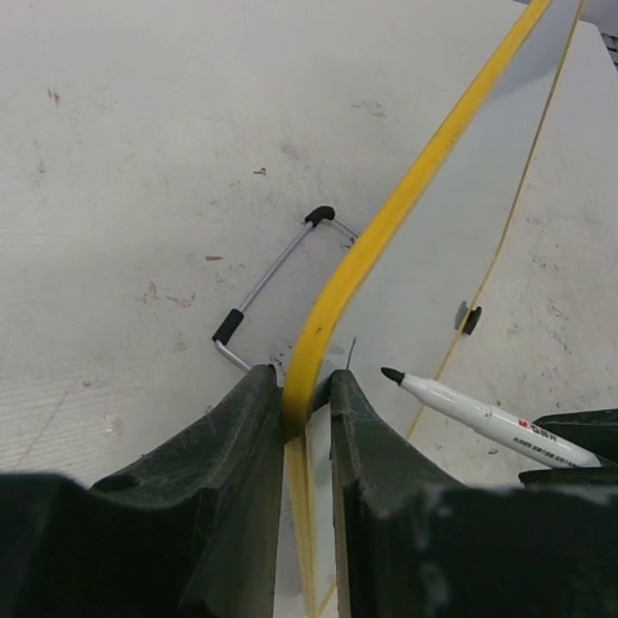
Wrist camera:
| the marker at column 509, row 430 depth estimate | 0.171 m |
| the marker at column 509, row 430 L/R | right |
